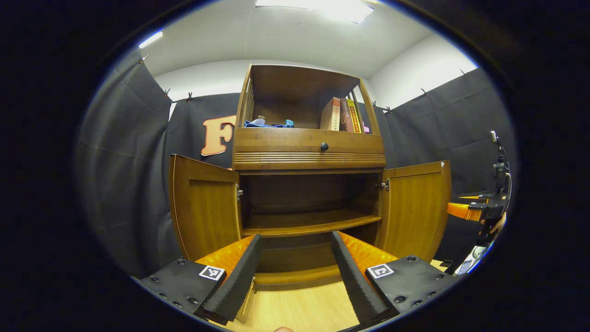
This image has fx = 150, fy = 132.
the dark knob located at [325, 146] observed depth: 44.8cm
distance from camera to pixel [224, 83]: 151.9cm
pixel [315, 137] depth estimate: 46.2cm
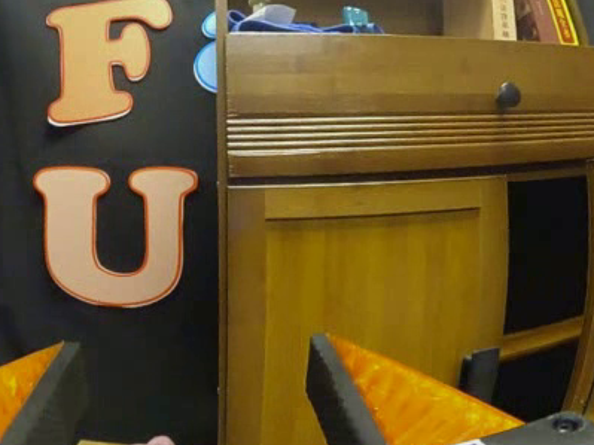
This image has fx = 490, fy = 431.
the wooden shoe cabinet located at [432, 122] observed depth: 42.5cm
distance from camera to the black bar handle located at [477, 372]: 44.6cm
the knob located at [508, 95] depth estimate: 42.7cm
